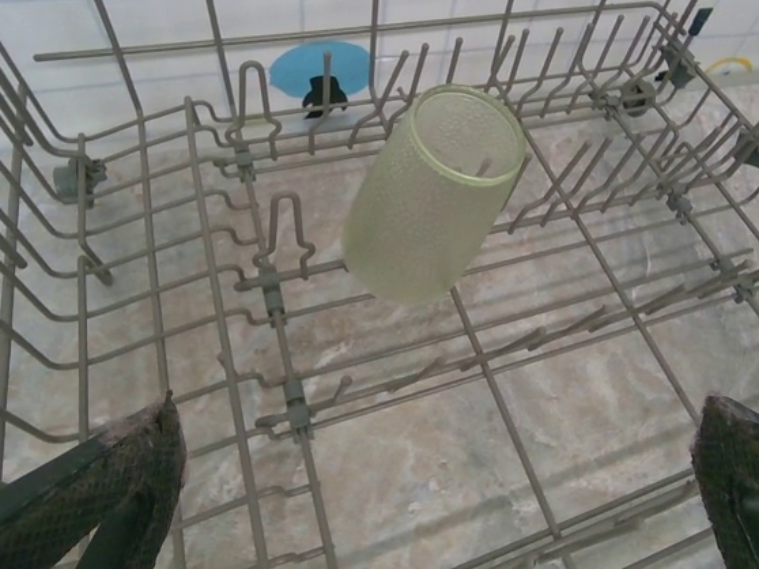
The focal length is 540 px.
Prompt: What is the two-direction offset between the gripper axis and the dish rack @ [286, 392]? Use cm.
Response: left 8.1, then down 12.9

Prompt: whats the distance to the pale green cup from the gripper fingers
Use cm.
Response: 15.5

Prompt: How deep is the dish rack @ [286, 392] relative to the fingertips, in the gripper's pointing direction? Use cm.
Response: 14.7

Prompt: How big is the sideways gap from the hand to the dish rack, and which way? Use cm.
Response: left 8.1

